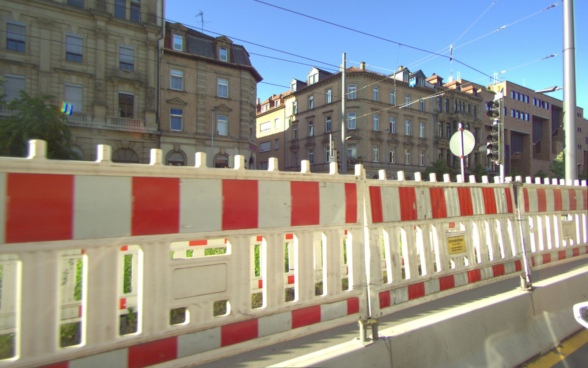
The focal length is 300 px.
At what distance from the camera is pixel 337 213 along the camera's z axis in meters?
1.94

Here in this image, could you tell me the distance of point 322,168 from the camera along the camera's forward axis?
40064 mm

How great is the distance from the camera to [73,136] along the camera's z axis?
2249 cm

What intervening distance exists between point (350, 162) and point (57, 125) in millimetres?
28062

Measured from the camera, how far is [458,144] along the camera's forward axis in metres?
7.15

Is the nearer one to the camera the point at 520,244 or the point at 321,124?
the point at 520,244

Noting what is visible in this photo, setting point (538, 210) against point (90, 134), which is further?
point (90, 134)

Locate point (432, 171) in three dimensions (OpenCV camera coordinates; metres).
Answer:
(17.50, -1.81, 38.67)

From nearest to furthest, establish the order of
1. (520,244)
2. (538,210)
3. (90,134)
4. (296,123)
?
1. (520,244)
2. (538,210)
3. (90,134)
4. (296,123)

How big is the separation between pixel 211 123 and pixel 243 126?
9.86 feet

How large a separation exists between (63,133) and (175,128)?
9.14 meters

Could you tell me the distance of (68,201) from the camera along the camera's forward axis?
74.3ft

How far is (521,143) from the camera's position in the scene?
2352 inches

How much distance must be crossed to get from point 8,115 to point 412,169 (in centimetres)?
4111

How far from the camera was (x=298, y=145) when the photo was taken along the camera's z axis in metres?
44.1

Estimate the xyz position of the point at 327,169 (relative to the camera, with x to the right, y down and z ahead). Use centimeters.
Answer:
(408, -215, 3932)

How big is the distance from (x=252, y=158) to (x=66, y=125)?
15.8 metres

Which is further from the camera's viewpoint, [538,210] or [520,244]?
[538,210]

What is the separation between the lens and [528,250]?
3.24 m

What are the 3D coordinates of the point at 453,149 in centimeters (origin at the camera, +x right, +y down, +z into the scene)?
(379, -85, 726)

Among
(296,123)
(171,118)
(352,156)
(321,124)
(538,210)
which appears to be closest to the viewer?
(538,210)

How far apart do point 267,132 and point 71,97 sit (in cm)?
3004

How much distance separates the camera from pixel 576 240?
389 centimetres
